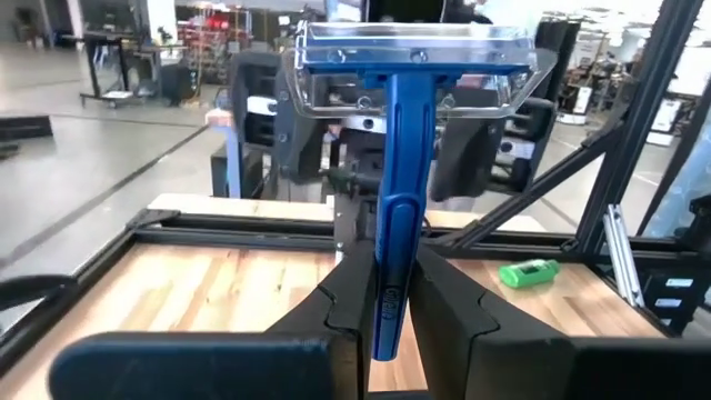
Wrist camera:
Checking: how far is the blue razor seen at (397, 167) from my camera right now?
Around 8.4 cm
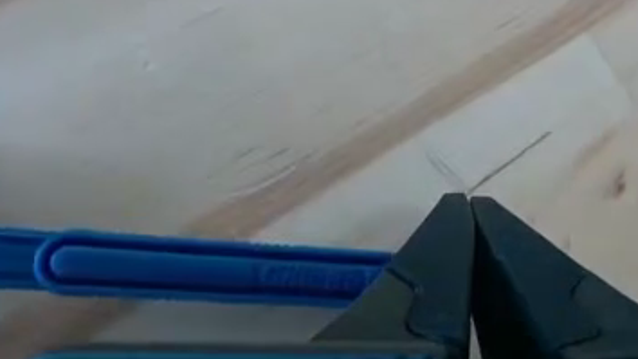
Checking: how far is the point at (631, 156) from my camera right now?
Around 12.3 cm
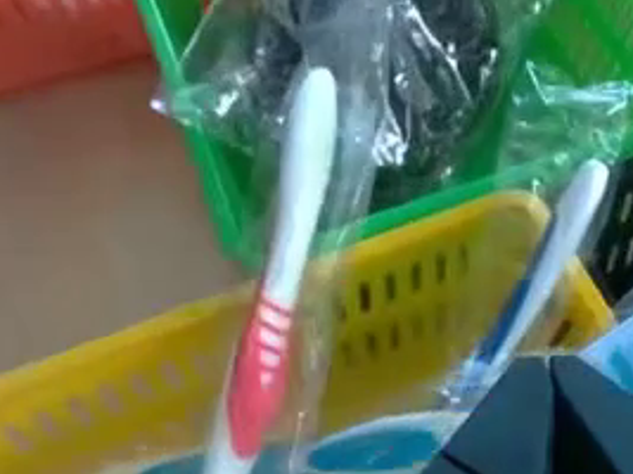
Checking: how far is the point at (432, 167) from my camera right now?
Around 24.5 cm
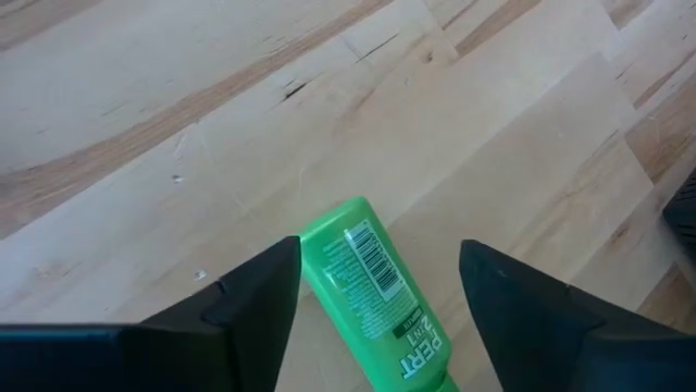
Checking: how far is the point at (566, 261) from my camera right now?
Around 19.4 cm
